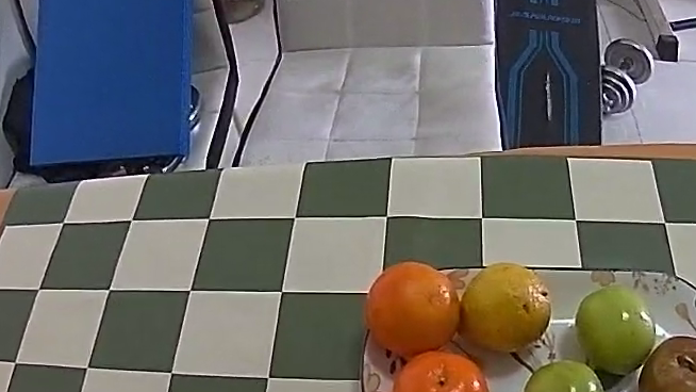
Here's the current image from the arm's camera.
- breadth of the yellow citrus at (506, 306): 60 millimeters
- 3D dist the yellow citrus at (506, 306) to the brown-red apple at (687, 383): 126 millimeters
